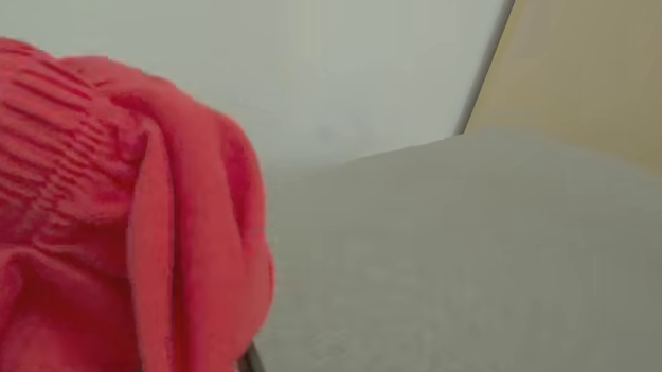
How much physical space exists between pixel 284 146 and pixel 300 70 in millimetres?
111

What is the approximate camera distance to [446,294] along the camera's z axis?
0.299 metres

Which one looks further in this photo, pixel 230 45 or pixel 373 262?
pixel 230 45

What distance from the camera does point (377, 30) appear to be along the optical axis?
0.860 metres

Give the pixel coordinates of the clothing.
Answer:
(10,312)

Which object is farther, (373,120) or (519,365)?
(373,120)

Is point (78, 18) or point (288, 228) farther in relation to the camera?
point (78, 18)

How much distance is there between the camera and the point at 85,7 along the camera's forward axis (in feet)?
1.594

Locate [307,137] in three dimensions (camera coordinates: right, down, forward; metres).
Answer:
(-0.040, -0.075, 0.834)

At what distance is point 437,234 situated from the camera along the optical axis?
37.2 cm

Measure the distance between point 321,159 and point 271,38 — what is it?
24.2cm

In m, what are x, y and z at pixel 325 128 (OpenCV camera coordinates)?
(-0.013, -0.089, 0.859)

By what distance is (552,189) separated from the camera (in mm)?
511

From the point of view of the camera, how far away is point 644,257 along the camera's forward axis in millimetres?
411

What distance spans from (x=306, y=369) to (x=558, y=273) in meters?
0.205

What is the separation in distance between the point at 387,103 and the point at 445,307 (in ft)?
2.335

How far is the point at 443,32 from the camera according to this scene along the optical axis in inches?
38.62

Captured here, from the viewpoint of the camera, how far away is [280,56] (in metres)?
0.719
